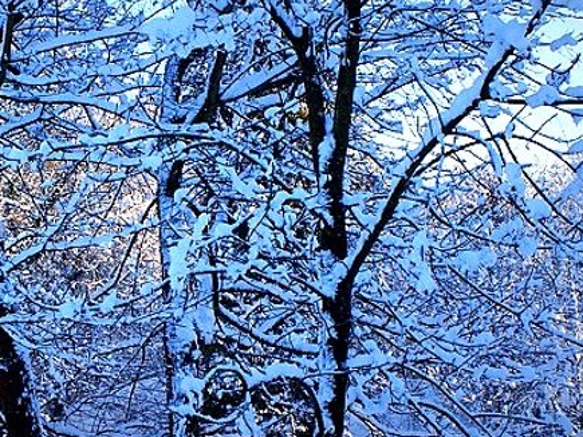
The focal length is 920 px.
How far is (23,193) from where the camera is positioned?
361 inches

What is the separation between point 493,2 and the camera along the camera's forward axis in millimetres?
7409

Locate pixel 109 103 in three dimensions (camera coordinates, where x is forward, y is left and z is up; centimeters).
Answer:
(717, 145, 91)

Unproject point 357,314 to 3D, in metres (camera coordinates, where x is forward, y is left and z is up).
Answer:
(7.93, -0.53, -0.80)

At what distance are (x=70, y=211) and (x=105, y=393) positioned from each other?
4.64 m

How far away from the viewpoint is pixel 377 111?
956cm

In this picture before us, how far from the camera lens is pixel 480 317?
759cm

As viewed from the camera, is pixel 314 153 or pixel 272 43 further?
pixel 272 43

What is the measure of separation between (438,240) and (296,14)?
2.17 metres

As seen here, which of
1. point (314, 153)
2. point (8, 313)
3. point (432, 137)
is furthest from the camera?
point (8, 313)

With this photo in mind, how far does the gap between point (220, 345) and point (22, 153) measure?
2.41 meters

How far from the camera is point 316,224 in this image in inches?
269

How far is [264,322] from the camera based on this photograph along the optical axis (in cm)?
810

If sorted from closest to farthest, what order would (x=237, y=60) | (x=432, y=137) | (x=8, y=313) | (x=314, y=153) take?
1. (x=432, y=137)
2. (x=314, y=153)
3. (x=8, y=313)
4. (x=237, y=60)

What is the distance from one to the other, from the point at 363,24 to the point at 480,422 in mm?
2983

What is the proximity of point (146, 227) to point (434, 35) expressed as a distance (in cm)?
306

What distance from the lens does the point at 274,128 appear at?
7724mm

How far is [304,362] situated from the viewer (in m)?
6.05

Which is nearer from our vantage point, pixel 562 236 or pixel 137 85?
pixel 562 236

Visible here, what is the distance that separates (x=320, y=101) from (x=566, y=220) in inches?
65.5

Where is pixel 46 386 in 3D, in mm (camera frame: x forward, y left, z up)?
(10242, 2799, -1934)

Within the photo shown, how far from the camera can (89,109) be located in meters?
9.01
